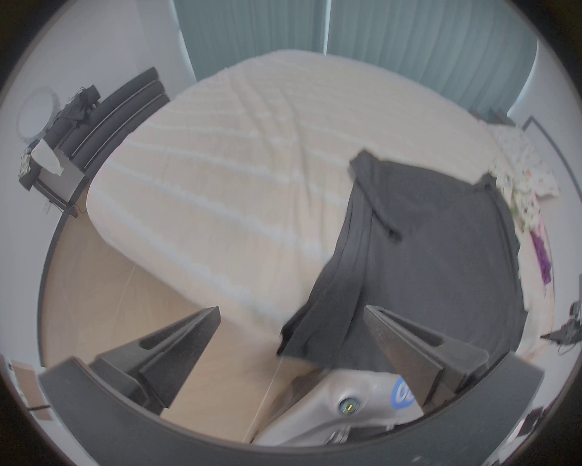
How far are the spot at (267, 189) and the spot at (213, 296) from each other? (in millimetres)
It comes to 148 mm.
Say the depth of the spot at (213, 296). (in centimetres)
Approximately 15.5 cm.
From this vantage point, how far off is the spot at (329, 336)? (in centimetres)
Roughly 13.6 cm from the viewpoint.
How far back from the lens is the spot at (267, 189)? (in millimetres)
It's 207 mm away.
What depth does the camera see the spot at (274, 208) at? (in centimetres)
19.5 cm, roughly.
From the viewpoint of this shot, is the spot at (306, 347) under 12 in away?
yep
